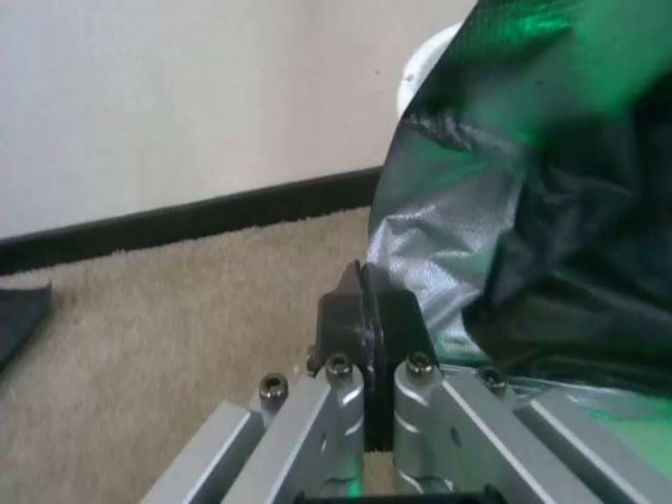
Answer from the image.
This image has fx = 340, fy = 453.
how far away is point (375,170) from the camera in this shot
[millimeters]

575 mm

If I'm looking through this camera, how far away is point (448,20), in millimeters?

461 mm

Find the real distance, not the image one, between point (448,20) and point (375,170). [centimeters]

19.4 cm

